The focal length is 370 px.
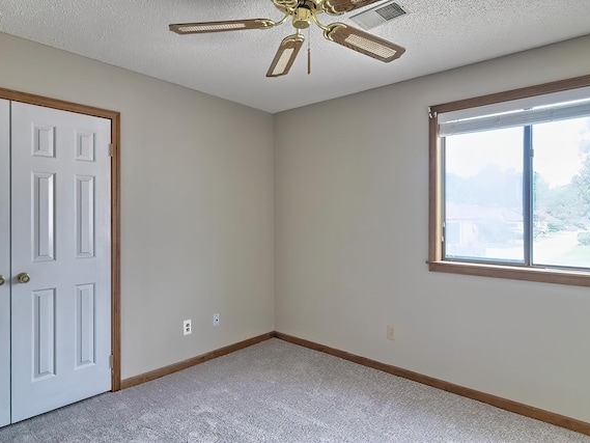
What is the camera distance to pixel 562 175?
2418mm

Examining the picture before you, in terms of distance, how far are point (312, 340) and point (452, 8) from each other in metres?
2.99

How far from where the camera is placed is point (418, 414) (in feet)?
8.12

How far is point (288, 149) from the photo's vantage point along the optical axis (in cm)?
392

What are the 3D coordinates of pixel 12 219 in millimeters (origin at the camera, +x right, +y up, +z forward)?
(-1773, 13, 2317)

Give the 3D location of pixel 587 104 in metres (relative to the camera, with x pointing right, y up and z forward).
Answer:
(1.81, 0.73, 2.28)

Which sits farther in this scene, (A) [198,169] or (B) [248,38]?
(A) [198,169]

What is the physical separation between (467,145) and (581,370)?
1.67 m

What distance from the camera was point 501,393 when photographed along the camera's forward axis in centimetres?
258

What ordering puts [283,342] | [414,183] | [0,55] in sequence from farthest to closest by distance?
1. [283,342]
2. [414,183]
3. [0,55]

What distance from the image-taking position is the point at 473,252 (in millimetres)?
2811

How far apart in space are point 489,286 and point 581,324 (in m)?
0.54

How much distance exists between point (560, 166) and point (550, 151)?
4.6 inches

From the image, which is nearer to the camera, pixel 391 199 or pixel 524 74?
pixel 524 74

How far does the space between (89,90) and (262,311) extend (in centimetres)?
258

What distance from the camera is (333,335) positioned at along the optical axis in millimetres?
3552

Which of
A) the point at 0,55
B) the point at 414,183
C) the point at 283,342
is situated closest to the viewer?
the point at 0,55

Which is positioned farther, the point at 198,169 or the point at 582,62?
the point at 198,169

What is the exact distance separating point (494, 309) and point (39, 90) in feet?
11.3

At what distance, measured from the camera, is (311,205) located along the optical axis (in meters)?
3.72

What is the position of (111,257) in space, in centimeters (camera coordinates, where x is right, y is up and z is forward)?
(-138, -27, 276)

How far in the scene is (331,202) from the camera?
11.7 feet

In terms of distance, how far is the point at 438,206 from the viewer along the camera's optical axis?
114 inches
